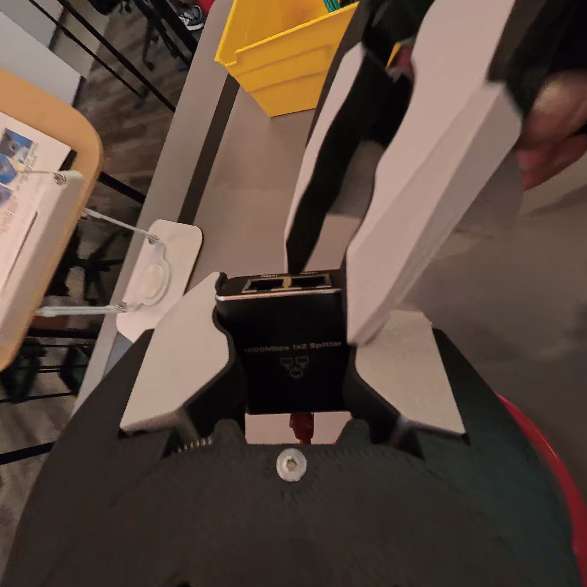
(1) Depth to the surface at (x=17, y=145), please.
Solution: Approximately 10.4 inches.
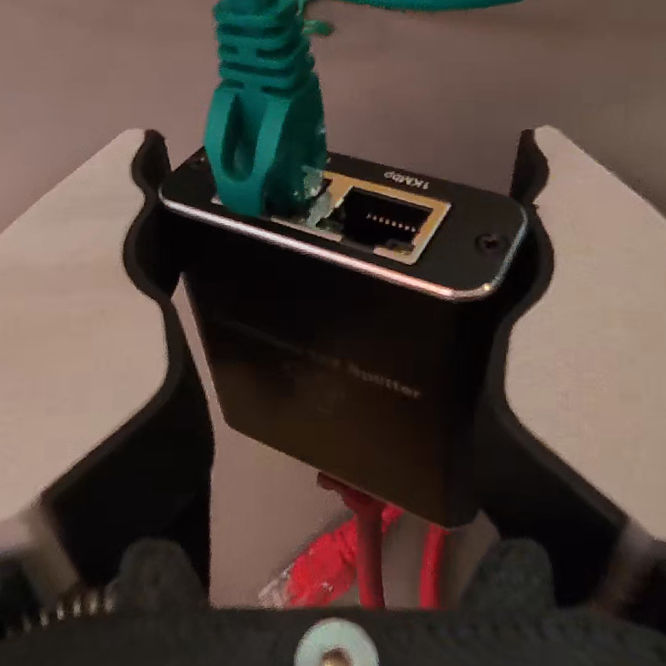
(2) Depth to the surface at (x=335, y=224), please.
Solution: Approximately 3.8 inches.
